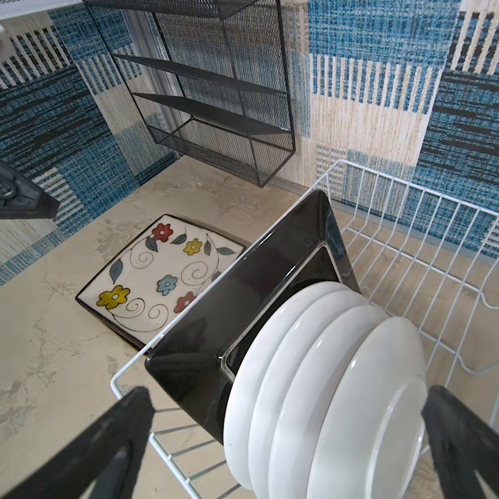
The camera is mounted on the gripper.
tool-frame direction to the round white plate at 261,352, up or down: down
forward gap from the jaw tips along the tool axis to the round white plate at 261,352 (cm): 9.8
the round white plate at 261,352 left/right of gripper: left
